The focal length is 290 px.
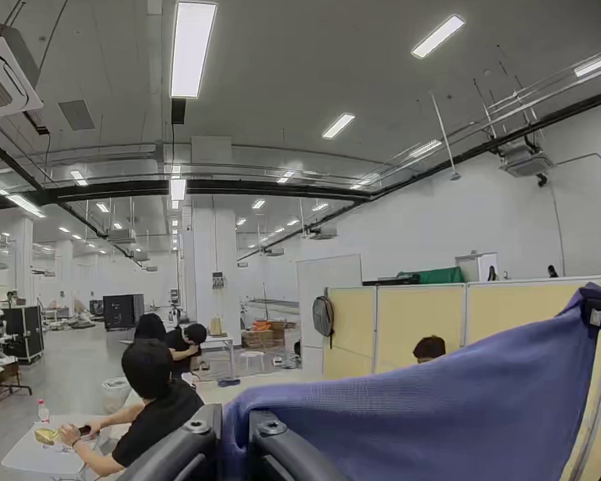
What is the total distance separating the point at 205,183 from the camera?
5.91 meters

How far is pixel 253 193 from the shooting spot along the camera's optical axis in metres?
6.38

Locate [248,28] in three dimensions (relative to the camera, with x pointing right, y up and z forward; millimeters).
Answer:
(-603, 3363, 3762)

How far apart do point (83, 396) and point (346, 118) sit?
25.334 ft

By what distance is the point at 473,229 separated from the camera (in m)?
7.94

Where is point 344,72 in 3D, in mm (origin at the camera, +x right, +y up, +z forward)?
(982, 3242, 5065)

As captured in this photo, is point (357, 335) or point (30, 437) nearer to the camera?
point (30, 437)

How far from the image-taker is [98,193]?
493.9 cm

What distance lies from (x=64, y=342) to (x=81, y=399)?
375.0 centimetres

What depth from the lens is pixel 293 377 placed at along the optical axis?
2.79 meters

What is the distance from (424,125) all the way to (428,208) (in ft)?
9.00

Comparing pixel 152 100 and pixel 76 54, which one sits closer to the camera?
pixel 76 54

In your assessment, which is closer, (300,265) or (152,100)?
(300,265)

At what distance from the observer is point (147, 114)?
5.13m

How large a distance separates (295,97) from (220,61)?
72.93 inches

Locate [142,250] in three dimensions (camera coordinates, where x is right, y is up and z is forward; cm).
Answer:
(-399.0, -18.0, 660.6)

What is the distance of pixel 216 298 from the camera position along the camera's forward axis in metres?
6.12

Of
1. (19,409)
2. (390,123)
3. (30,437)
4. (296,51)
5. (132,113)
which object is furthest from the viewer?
(390,123)

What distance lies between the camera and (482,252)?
7738 mm

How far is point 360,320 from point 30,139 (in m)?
7.61

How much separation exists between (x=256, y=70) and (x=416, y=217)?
636.8 cm

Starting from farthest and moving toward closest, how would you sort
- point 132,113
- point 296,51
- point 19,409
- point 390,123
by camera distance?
point 390,123
point 132,113
point 296,51
point 19,409

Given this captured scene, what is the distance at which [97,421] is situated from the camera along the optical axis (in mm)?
1055
